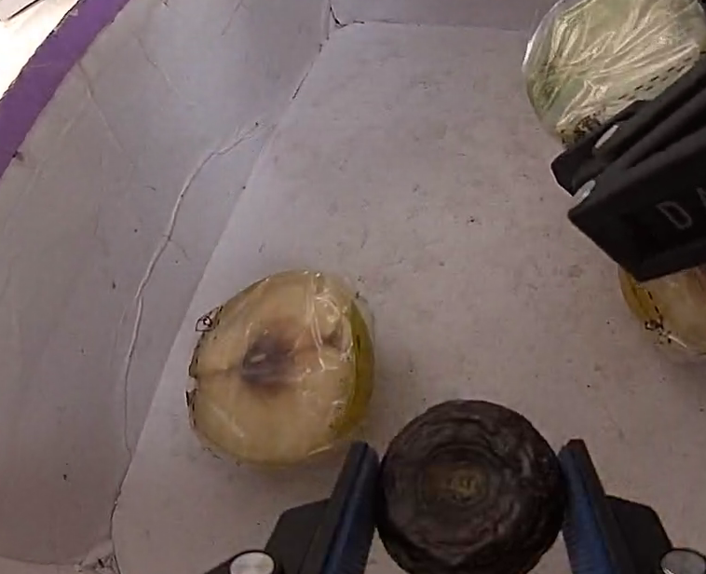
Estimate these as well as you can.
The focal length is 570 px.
(1) I'd like the distance from the camera to the dark round fruit at column 470, row 507. (Unit: mm) Digits only.
Solution: 99
(2) I'd like the distance from the camera to the plastic-wrapped green fruit at column 613, row 50. (Unit: mm) Digits only.
Solution: 135
(3) I'd like the distance from the camera to the surface at column 487, row 455. (Unit: mm) Digits only.
Solution: 105
(4) I'd like the distance from the camera to the wrapped halved apple at column 282, row 369. (Unit: mm) Digits only.
Solution: 169
(5) I'd like the distance from the camera to the surface at column 177, row 492. (Unit: mm) Digits only.
Solution: 193
(6) I'd like the distance from the camera to the surface at column 9, row 330. (Unit: mm) Digits only.
Solution: 151
(7) Which of the two, the surface at column 556, row 249 or the surface at column 311, row 20, is further from the camera?
Solution: surface at column 311, row 20
